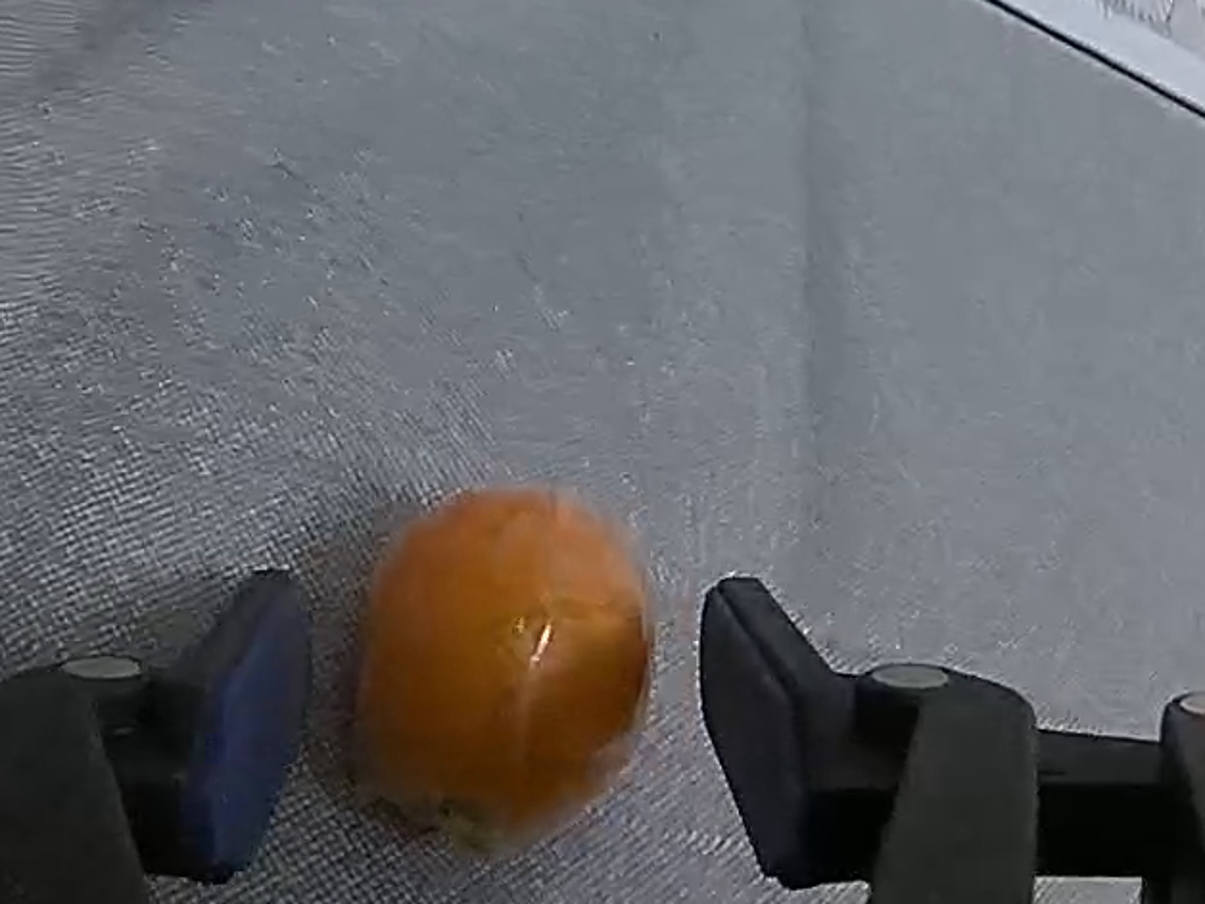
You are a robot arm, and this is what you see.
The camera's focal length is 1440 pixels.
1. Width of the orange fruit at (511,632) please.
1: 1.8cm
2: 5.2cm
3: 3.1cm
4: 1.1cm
3: 3.1cm
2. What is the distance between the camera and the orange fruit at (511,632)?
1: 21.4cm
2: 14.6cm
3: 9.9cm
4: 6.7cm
2: 14.6cm
